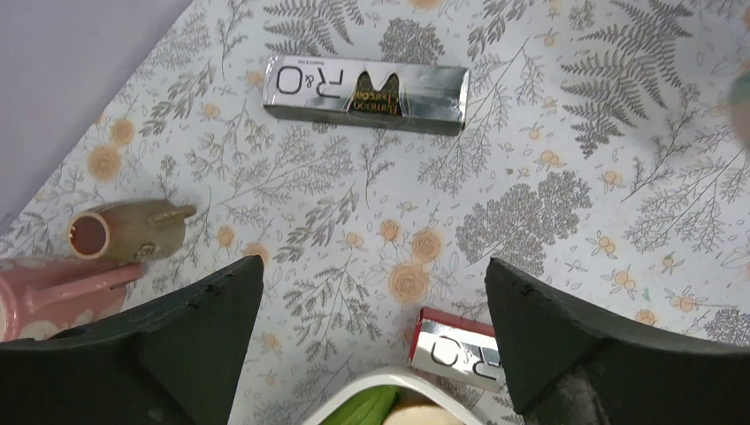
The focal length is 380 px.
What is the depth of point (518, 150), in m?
0.361
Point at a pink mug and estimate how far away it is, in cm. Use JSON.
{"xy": [61, 292], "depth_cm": 33.2}
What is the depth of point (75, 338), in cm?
6.9
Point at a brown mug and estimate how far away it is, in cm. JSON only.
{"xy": [126, 232], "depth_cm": 33.4}
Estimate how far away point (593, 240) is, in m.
0.355
